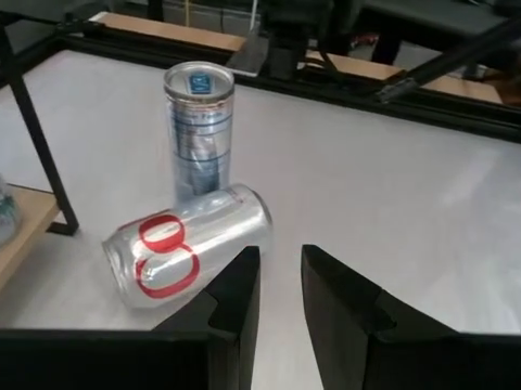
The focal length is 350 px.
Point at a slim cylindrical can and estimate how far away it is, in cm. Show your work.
Position in the image: (170, 249)
Endpoints: (115, 275), (269, 216)
Apparent span = sqrt((269 - 115)^2 + (275 - 216)^2) = 165 px
Actual span ≈ 11.9 cm
Depth = focal length * actual span / apparent span = 350 * 11.9 / 165 = 25.2 cm
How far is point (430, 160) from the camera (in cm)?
44.1
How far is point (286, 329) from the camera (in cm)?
27.5
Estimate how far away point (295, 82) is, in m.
0.518
